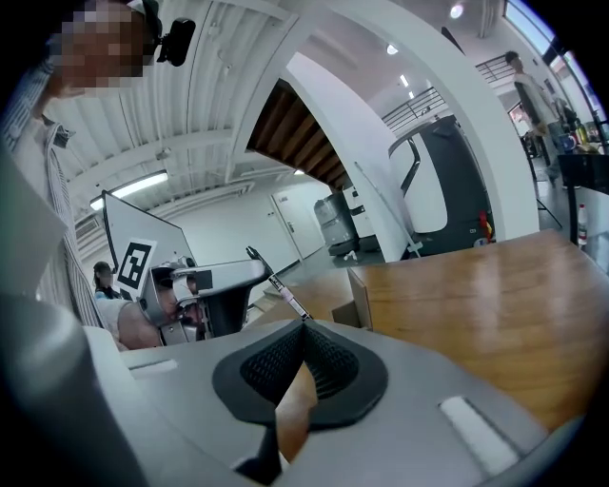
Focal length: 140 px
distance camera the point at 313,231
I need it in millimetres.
4204 millimetres or so.
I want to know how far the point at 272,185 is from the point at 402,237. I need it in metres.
3.510 metres or so.
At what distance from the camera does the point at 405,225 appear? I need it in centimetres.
Estimated at 140.3 centimetres.
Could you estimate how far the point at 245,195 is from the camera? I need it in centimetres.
It's about 334.6 centimetres away.
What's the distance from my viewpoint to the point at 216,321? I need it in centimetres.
It's about 13.8 centimetres away.
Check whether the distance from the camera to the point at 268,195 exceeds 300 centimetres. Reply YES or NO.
YES
